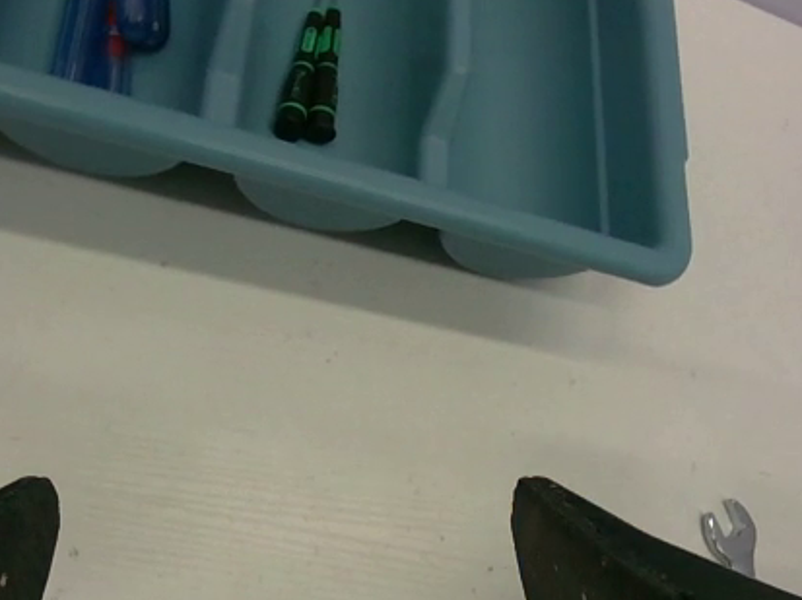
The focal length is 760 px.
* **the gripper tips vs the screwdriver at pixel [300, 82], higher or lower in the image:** lower
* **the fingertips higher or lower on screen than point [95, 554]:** higher
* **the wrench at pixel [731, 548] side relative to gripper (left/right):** right
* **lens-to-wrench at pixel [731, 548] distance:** 46.9 cm
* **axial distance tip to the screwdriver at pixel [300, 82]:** 33.3 cm
